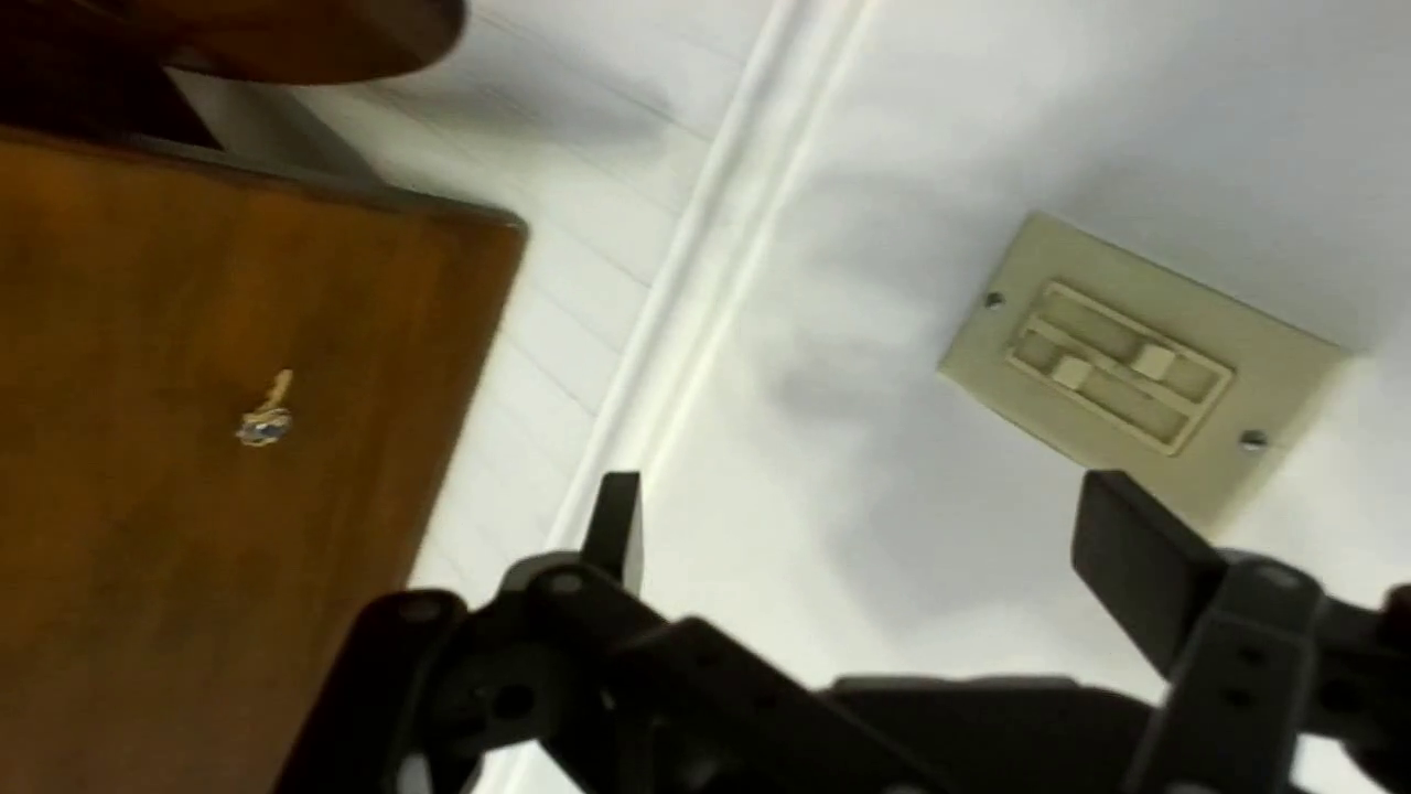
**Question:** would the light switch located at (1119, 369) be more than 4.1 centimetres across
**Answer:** Yes

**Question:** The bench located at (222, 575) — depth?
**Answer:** 52.9 centimetres

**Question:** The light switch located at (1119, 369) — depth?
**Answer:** 27.7 centimetres

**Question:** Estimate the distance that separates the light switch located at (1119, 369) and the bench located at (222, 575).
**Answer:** 53.8 centimetres

